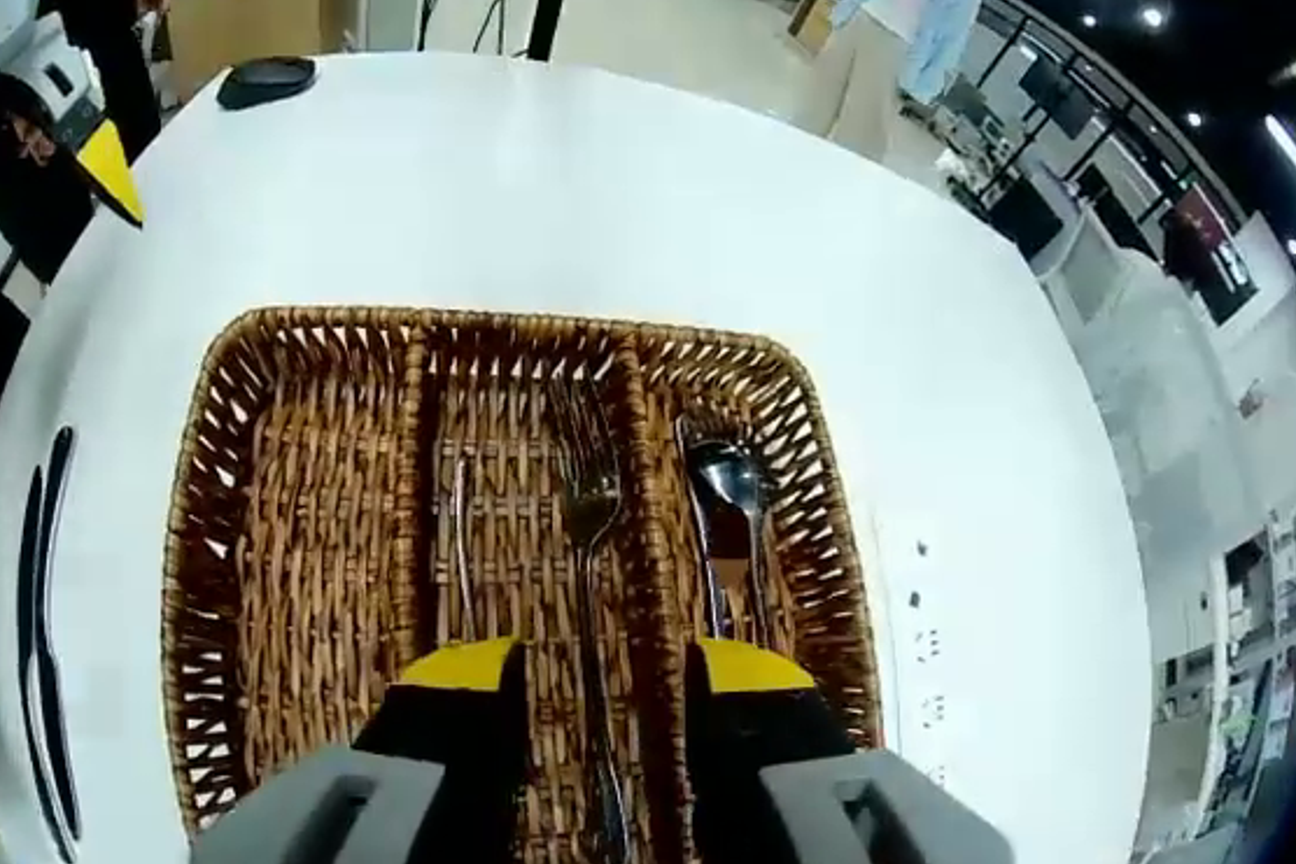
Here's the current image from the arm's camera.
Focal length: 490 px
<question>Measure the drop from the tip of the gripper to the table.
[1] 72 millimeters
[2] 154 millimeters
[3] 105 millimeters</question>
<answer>[1] 72 millimeters</answer>
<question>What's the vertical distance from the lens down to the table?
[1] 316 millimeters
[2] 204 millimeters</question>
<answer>[2] 204 millimeters</answer>
